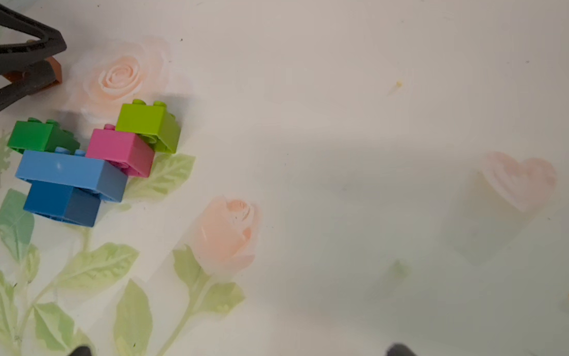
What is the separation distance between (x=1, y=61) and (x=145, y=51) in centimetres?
10.8

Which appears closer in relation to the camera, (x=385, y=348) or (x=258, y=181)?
(x=385, y=348)

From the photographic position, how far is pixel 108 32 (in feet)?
0.92

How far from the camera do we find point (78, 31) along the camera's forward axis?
0.926 feet

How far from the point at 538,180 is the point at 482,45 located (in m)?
0.09

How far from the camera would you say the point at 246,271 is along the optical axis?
0.718 feet

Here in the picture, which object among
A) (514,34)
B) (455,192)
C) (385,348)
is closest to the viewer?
(385,348)

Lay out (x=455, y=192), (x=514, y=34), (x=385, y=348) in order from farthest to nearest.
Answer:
(x=514, y=34), (x=455, y=192), (x=385, y=348)

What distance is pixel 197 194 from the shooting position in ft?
0.77

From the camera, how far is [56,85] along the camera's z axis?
0.27 metres

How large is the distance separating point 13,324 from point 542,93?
1.219ft

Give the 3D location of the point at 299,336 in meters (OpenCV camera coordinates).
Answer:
(0.007, 0.084, 0.207)

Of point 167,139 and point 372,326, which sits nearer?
point 372,326

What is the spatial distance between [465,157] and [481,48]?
0.247 ft

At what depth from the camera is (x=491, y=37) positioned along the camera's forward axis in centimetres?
25.2

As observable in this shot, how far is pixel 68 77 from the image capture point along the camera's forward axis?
0.27m

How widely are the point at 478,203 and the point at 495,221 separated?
12mm

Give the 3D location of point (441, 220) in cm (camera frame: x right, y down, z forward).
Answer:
(9.1, 2.3, 22.1)

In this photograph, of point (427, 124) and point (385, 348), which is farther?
point (427, 124)

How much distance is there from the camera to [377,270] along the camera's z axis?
0.21 m

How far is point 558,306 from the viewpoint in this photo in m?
0.21

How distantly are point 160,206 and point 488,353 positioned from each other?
0.674 feet

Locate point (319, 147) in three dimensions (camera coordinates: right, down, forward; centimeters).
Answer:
(2.2, -1.9, 23.8)
